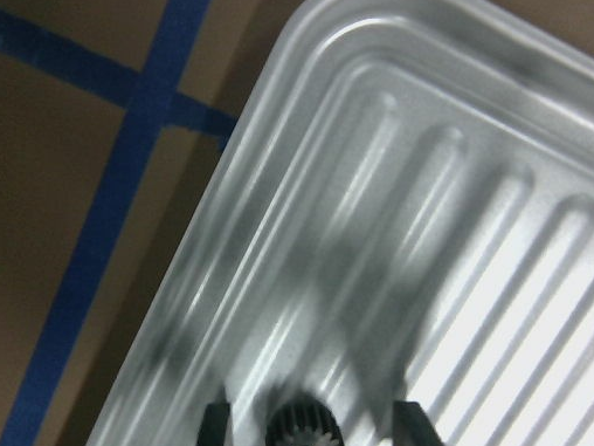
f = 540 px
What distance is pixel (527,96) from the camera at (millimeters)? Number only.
138

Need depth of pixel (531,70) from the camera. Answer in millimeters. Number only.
135

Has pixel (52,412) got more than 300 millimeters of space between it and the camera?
Nope

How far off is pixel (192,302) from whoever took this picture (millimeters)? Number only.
147

